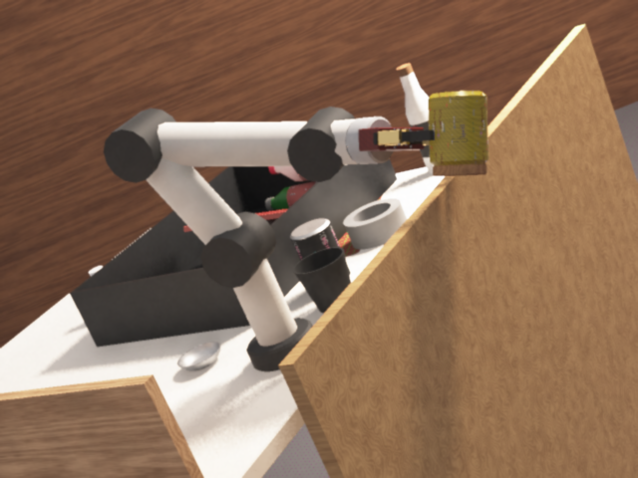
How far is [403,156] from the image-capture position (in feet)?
15.55

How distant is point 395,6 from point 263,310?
297.9 cm

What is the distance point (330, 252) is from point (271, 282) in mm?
205

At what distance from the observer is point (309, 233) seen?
6.518 ft

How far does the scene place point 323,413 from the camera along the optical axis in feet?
4.25

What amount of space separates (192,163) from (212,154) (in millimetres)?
38

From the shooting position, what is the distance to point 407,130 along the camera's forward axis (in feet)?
5.13

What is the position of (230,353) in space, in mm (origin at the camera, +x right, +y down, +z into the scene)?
(-147, 190, 1933)

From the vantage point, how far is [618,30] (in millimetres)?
4614

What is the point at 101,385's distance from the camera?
1.44 meters

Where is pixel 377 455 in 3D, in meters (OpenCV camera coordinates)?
(0.069, 0.256, 1.369)

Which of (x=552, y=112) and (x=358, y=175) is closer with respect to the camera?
(x=552, y=112)

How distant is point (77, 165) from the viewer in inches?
184.89

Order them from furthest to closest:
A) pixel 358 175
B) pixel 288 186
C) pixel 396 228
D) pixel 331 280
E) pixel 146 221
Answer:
1. pixel 146 221
2. pixel 288 186
3. pixel 358 175
4. pixel 396 228
5. pixel 331 280

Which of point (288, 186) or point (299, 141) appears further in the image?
point (288, 186)

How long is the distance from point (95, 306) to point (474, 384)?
86.6 cm

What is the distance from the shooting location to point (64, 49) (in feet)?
14.93
